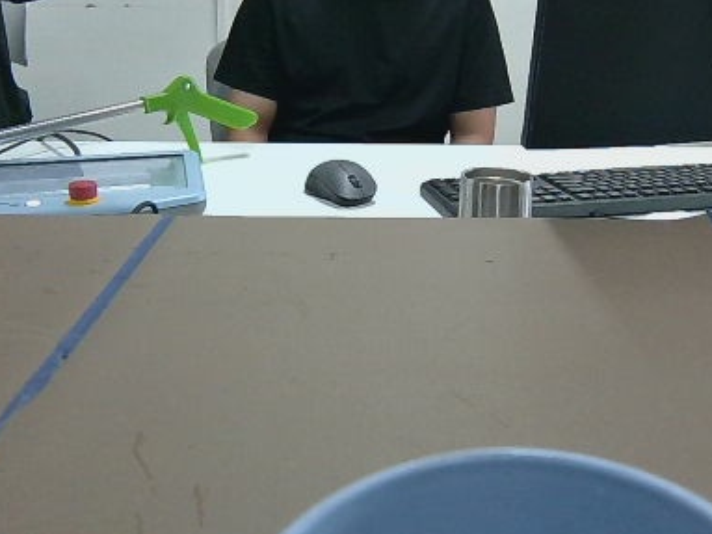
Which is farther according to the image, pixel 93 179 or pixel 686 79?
pixel 93 179

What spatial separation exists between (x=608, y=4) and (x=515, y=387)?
391 mm

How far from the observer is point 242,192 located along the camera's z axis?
1.060m

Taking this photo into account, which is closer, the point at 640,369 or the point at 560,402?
the point at 560,402

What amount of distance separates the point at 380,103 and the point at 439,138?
13.6cm

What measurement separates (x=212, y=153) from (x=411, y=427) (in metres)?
0.944

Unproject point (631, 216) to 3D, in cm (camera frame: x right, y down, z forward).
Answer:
(31.9, -5.8, 98.1)

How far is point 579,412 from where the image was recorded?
0.373 metres

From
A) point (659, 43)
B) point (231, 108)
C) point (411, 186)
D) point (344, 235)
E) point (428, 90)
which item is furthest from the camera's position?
point (428, 90)

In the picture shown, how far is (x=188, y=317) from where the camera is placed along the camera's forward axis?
46.6 centimetres

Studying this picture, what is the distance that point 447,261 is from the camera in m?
0.547

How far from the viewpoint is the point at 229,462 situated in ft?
1.119

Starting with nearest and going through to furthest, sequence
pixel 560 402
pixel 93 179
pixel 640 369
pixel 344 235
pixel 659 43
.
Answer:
pixel 560 402
pixel 640 369
pixel 344 235
pixel 659 43
pixel 93 179

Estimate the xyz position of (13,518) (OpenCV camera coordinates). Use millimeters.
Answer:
(-118, 86, 310)

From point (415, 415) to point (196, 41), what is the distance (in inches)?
88.77

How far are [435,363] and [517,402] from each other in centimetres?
5.1

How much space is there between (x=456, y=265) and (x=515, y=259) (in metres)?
0.040

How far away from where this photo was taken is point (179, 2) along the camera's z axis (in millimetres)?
2418

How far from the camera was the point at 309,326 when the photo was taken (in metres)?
0.456

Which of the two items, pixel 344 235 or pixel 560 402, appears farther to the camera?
pixel 344 235

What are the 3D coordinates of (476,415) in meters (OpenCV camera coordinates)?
(0.052, 0.063, 0.370)

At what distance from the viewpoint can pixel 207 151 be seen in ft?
4.138

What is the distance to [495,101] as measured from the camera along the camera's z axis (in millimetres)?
1543
